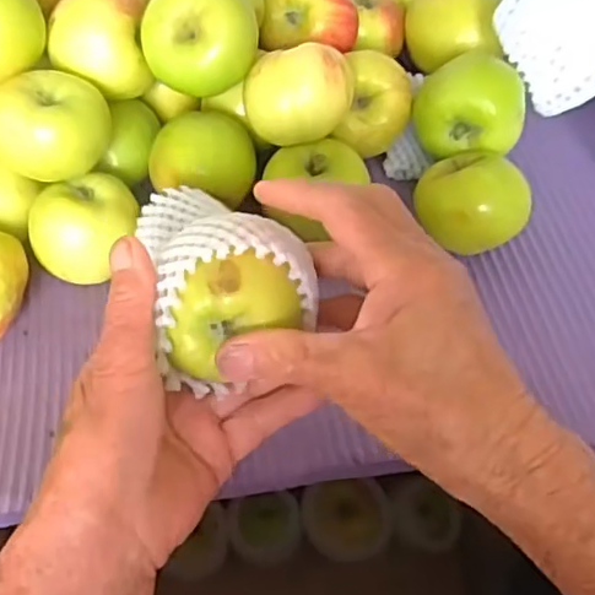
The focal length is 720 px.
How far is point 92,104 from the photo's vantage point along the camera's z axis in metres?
0.38

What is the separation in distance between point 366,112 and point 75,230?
0.19m

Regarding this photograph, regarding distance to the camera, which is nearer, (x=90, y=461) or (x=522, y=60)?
(x=90, y=461)

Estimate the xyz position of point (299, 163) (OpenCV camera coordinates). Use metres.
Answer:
(0.001, -0.077, 0.416)

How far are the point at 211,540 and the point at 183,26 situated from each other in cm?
53.0

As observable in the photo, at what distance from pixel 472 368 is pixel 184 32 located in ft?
0.79

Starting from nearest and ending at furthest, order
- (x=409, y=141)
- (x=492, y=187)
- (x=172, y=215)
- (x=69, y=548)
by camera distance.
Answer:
1. (x=69, y=548)
2. (x=172, y=215)
3. (x=492, y=187)
4. (x=409, y=141)

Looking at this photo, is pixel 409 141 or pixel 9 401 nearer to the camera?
pixel 9 401

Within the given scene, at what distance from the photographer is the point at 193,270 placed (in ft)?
0.91

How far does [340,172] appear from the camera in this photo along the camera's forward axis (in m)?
0.41

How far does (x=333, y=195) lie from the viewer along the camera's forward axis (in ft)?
0.92

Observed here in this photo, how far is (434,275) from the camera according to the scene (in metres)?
0.26

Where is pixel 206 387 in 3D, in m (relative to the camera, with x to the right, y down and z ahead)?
(-0.040, 0.039, 0.307)

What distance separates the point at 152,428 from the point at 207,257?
68 mm

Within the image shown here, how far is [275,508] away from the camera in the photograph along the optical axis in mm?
729

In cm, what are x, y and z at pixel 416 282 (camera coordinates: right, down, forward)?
(4.1, -0.5, 26.0)

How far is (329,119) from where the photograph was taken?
1.318 ft

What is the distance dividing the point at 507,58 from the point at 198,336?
27.7 centimetres

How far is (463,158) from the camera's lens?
42.5cm

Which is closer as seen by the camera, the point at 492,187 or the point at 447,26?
the point at 492,187

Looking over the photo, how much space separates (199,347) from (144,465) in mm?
55

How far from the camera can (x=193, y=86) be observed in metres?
0.39

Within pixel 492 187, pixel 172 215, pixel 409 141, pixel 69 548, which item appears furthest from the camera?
pixel 409 141
